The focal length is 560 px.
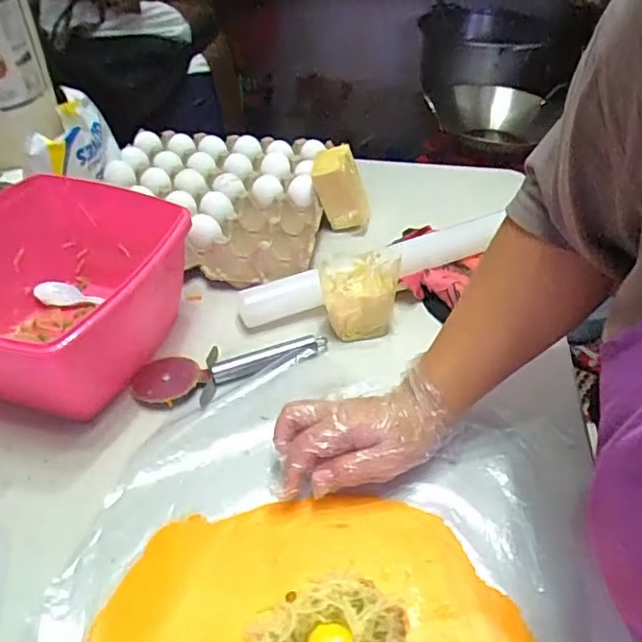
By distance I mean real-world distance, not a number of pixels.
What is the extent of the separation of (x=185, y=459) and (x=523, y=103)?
1210 mm

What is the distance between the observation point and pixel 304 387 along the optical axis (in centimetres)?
50.9

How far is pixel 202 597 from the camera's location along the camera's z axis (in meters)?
0.379

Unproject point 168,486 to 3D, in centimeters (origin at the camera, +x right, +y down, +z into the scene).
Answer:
(-12.0, 13.1, 44.0)

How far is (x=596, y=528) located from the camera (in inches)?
10.50

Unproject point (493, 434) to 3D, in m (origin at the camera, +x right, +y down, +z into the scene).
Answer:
(0.147, 0.097, 0.475)

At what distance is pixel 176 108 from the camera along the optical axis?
1.063 m

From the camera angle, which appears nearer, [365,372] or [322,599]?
[322,599]

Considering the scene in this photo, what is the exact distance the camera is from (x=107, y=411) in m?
0.495

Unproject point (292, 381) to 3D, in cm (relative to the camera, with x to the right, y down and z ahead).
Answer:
(-2.6, 5.5, 50.7)

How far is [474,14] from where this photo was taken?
1502 mm

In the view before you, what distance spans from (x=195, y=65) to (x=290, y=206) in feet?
1.536

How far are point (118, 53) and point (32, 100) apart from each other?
381 mm

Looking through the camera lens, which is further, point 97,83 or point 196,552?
point 97,83

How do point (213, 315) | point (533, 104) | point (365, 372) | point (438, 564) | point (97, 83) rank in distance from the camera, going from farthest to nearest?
point (533, 104) → point (97, 83) → point (213, 315) → point (365, 372) → point (438, 564)

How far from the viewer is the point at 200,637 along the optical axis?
0.362 metres

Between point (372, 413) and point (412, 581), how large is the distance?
11.8cm

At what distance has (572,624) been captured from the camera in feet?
1.182

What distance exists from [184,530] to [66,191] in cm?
34.9

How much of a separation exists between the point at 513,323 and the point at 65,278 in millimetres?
467

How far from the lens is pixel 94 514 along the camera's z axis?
0.423 meters

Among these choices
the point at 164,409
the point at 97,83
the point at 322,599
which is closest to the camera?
the point at 322,599

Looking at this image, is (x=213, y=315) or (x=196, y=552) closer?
(x=196, y=552)
